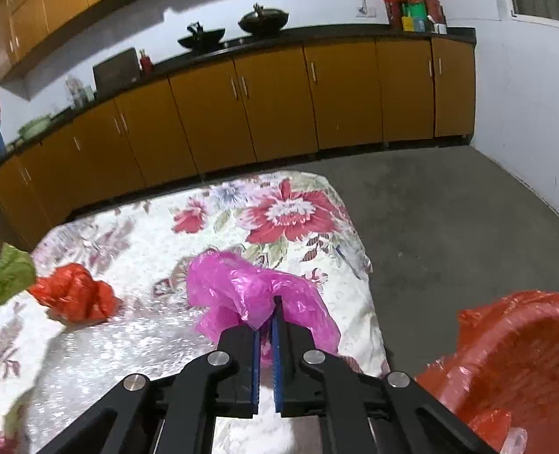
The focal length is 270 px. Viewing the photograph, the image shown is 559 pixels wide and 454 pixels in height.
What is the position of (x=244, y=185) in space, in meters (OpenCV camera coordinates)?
(-0.048, -0.058, 0.369)

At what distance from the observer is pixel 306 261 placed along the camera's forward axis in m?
0.241

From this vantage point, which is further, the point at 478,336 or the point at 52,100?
the point at 52,100

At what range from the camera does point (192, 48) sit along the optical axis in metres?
1.382

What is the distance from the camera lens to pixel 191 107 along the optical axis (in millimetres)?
1380

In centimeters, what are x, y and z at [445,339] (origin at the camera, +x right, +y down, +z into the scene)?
(47.5, 31.0, 61.3)

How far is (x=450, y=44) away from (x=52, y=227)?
9.647 ft

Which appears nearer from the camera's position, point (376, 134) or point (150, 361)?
point (150, 361)

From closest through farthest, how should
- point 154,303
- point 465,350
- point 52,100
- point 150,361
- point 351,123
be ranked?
point 465,350
point 150,361
point 154,303
point 351,123
point 52,100

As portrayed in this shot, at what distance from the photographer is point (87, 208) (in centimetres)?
173.9

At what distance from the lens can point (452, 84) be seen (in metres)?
1.286

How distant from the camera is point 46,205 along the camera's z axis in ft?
4.593

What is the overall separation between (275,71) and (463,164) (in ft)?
4.013

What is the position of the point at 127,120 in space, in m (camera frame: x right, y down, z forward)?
(-0.912, -0.661, 1.372)

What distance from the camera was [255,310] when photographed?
102 mm

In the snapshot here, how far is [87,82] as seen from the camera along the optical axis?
160.4 centimetres

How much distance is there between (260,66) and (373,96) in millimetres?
662

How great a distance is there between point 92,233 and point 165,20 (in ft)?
6.417

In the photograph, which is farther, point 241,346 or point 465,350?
point 465,350

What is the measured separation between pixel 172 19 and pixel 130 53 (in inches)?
16.20

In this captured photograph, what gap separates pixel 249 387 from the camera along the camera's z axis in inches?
2.50

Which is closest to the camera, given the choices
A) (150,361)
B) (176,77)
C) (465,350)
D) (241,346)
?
(241,346)

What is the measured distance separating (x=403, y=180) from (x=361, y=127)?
1.407ft
